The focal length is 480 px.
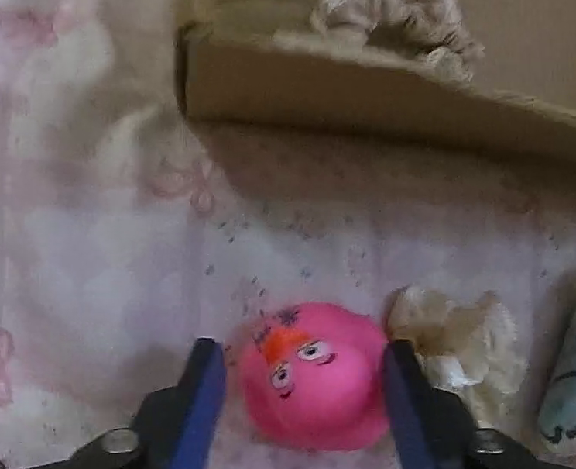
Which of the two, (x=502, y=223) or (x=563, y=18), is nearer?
(x=502, y=223)

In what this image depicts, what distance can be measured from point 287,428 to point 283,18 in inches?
5.27

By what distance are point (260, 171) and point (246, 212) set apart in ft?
0.049

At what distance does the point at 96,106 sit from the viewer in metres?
0.142

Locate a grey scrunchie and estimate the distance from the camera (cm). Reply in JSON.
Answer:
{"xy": [398, 19], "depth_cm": 15.4}

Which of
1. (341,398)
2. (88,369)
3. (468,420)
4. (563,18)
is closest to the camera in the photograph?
(468,420)

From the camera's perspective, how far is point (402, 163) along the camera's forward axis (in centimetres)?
16.6

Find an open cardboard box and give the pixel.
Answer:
(463, 116)

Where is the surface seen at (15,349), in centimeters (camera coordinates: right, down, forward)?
(-8.5, 3.6, 12.8)

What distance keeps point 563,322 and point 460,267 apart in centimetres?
5.8

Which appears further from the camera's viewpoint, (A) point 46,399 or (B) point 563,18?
(B) point 563,18

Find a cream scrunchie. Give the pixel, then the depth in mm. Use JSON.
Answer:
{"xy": [458, 336], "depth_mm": 136}

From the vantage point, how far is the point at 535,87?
194 mm

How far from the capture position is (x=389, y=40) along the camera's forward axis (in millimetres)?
159

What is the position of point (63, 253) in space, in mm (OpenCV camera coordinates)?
(-67, 6, 132)

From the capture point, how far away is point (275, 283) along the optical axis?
14.6 cm

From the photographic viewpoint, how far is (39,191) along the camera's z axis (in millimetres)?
133

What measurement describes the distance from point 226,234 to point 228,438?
2.49 inches

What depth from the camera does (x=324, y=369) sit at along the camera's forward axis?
11.0 centimetres

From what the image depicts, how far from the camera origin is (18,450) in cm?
11.9
